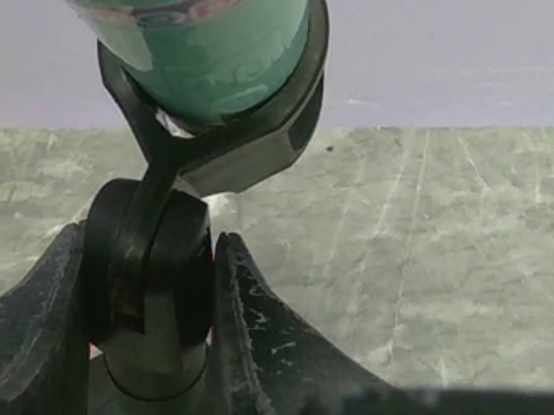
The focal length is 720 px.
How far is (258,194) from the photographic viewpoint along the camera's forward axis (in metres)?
0.35

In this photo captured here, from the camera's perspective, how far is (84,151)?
1.178 ft

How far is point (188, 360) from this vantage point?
142 millimetres

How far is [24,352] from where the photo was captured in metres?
0.08

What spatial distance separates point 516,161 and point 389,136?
6.2cm

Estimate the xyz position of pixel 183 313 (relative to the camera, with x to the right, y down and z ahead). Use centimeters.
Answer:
(-1.6, 1.8, 12.4)

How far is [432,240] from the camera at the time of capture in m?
0.34

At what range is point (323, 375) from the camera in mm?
79

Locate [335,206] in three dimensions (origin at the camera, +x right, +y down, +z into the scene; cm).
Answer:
(2.7, -0.1, 34.9)

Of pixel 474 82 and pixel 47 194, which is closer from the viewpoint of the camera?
pixel 47 194

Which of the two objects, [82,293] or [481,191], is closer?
[82,293]

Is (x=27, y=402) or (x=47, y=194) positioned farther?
(x=47, y=194)

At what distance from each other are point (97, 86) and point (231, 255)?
0.26 metres

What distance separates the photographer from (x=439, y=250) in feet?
1.11

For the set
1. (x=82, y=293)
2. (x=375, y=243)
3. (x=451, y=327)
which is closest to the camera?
(x=82, y=293)

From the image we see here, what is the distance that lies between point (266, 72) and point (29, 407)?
57 mm

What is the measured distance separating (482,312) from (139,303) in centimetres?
23.5

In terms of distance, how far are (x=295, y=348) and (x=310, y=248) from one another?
0.814 feet

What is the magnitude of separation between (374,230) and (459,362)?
0.226 feet

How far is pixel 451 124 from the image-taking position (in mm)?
380

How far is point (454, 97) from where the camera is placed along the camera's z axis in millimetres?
373

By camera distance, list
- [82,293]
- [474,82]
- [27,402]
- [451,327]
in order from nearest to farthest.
[27,402] → [82,293] → [451,327] → [474,82]

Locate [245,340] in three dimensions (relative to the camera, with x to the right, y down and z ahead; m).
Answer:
(-0.004, 0.016, 0.090)
